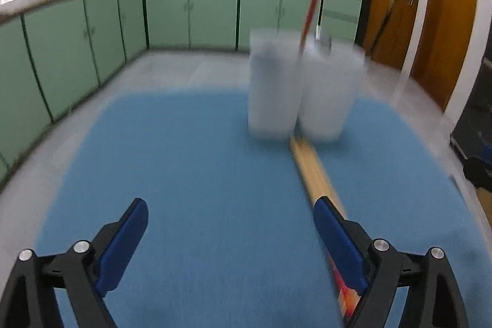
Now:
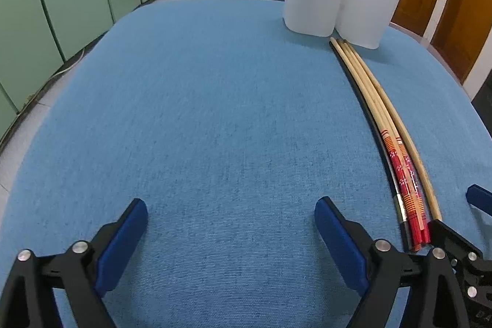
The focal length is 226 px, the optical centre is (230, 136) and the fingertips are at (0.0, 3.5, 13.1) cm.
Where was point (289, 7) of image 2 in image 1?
[253, 110]
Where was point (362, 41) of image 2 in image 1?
[323, 135]
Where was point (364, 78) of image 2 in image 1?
[319, 186]
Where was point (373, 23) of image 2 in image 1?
[333, 116]
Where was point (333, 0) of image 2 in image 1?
[292, 104]
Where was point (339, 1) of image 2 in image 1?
[299, 101]
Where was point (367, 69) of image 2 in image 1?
[324, 172]
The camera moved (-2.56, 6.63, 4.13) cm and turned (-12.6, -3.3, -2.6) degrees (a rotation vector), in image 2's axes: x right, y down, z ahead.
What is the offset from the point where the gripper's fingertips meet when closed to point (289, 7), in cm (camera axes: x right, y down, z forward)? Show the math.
In image 1: (253, 110)
Lens distortion: too large to triangulate
Estimated depth ≈ 23.8 cm
Right of the camera ≈ 7.3 cm
Down from the camera ≈ -15.8 cm
Offset = (right, down, depth) - fingertips = (7.3, -15.8, 23.8) - (0.0, 3.5, 13.1) = (7.3, -19.3, 10.7) cm
Would the fingertips close on that exact spot? no
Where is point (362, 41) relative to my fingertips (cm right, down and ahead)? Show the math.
In image 1: (323, 135)
Lens distortion: too large to triangulate
Estimated depth ≈ 24.3 cm
Right of the camera ≈ 17.6 cm
Down from the camera ≈ -12.7 cm
Offset = (right, down, depth) - fingertips = (17.6, -12.7, 24.3) - (0.0, 3.5, 13.1) = (17.6, -16.2, 11.2) cm
Would the fingertips close on that exact spot? no
